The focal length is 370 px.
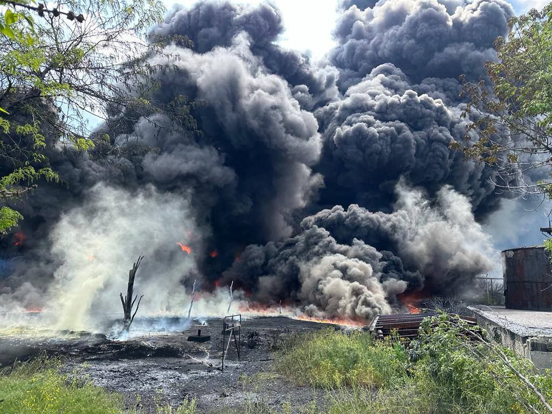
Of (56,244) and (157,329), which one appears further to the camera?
(56,244)

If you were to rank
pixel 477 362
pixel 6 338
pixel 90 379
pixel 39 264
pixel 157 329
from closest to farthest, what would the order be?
pixel 477 362 < pixel 90 379 < pixel 6 338 < pixel 157 329 < pixel 39 264

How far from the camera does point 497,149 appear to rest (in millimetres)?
13477

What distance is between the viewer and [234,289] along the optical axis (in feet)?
194

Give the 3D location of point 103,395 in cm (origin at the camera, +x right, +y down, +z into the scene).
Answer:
(-455, 498, 981)

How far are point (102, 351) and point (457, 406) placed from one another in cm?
1765

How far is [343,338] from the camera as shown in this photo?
53.6 feet

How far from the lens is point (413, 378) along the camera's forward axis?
10.3 metres

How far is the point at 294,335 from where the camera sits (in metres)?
22.3

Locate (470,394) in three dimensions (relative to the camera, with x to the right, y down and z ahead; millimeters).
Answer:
(3730, 3596, 7129)

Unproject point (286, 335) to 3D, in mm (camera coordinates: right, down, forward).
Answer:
(678, 8260, 24031)

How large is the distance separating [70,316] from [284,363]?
73.1ft

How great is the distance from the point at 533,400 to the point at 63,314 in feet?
106

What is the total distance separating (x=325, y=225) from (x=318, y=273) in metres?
12.6

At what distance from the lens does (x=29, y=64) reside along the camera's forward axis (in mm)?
7086

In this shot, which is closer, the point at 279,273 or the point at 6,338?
the point at 6,338

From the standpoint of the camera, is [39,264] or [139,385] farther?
[39,264]

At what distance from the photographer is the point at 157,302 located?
47719mm

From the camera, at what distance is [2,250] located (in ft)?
158

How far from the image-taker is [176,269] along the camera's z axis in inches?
2072

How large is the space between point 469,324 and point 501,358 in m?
9.37

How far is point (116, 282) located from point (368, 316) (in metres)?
26.5

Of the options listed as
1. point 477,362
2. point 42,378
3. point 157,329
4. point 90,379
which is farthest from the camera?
point 157,329
